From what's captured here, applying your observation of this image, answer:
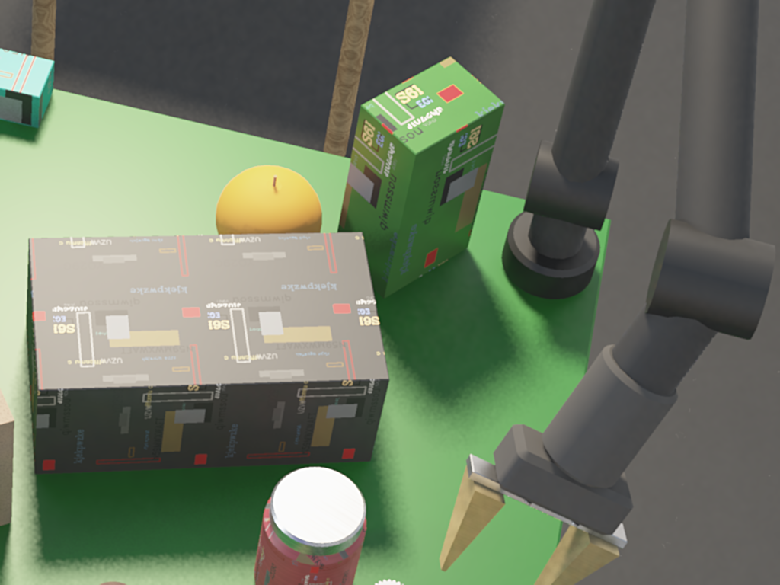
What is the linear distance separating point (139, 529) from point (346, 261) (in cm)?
24.5

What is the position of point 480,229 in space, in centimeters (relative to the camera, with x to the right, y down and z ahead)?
(7.3, -5.1, 180.0)

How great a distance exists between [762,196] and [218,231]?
127.7 cm

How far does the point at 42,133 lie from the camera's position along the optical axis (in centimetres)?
179.9

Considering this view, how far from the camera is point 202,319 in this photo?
61.83 inches

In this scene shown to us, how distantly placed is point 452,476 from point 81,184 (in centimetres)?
38.8

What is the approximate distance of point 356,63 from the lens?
8.663 ft

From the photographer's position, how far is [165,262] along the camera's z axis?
159.9cm

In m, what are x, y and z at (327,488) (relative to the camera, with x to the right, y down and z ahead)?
(-0.042, 0.132, 1.499)

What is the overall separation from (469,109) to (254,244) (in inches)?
7.47

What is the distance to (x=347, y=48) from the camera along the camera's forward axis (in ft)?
8.61

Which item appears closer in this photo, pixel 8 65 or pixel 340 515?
pixel 340 515

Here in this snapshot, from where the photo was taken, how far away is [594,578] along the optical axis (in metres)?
2.42

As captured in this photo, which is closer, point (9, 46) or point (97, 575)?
point (97, 575)

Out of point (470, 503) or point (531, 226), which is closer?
point (470, 503)

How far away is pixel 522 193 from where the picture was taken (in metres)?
2.77

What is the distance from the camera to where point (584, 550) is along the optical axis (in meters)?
1.36
